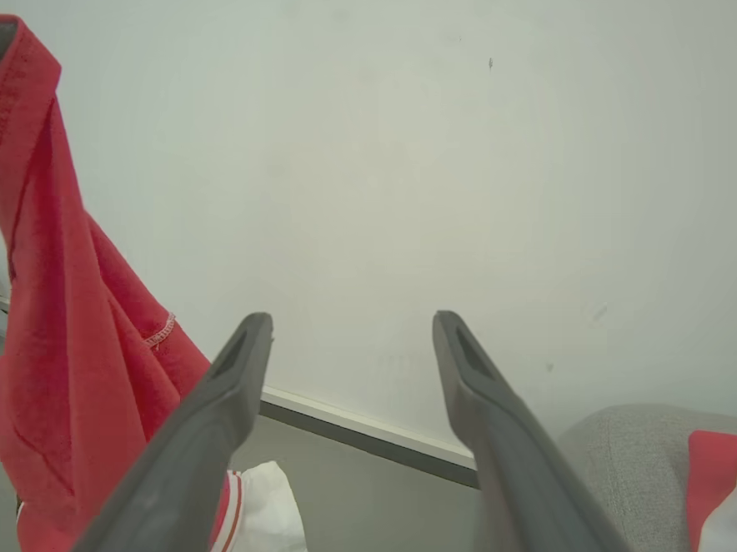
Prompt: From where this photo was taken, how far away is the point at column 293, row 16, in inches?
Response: Around 18.9 inches.

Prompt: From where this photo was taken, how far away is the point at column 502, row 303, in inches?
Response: Around 20.1 inches.

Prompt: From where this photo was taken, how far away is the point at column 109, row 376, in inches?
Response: Around 6.7 inches.

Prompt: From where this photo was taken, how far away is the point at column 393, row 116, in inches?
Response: Around 18.9 inches.

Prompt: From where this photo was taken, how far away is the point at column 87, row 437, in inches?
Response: Around 6.4 inches.

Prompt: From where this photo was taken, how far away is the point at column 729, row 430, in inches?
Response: Around 12.5 inches.

